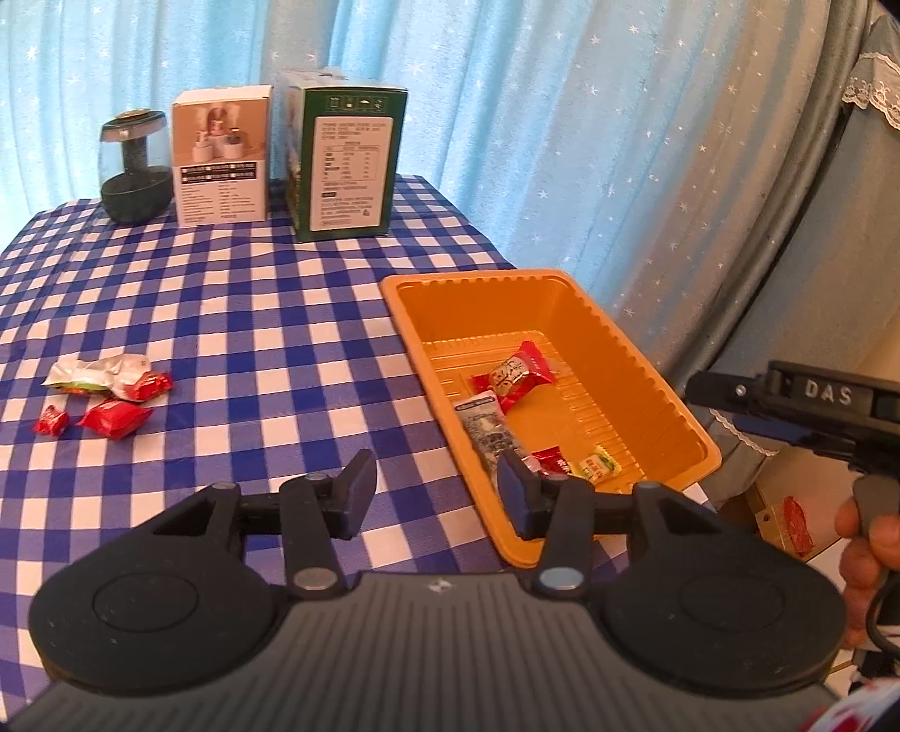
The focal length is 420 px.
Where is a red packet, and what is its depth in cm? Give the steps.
Pixel: (526, 369)
Opposite edges: (494, 392), (544, 357)
Size in pixels = sqrt((544 - 494)^2 + (392 - 357)^2) = 61 px
Actual size: about 5.5 cm
Depth = focal length * actual size / size in pixels = 420 * 5.5 / 61 = 37.9 cm
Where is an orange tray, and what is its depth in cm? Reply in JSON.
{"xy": [460, 324], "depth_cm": 42.1}
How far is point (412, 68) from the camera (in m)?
0.628
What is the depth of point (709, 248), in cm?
94.7
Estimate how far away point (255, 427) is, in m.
0.306
